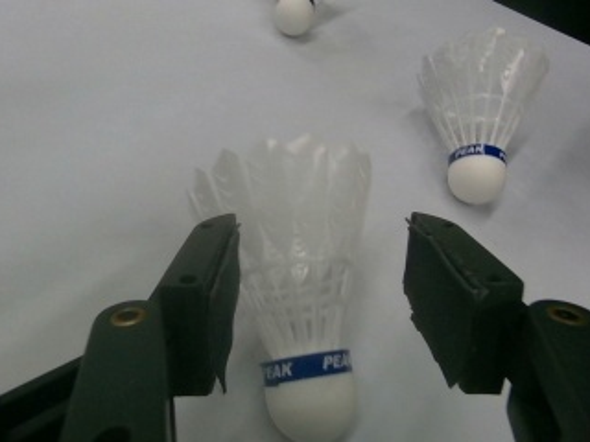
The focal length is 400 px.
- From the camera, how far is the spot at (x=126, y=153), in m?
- about 0.174 m
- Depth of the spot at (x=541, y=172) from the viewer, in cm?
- about 22.7 cm
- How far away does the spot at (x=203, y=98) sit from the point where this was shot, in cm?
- about 21.0 cm
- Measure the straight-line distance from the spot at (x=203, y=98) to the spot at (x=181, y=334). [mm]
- about 168 mm
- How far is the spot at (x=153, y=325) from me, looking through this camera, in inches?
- about 2.5 in
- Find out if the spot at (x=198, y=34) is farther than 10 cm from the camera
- yep
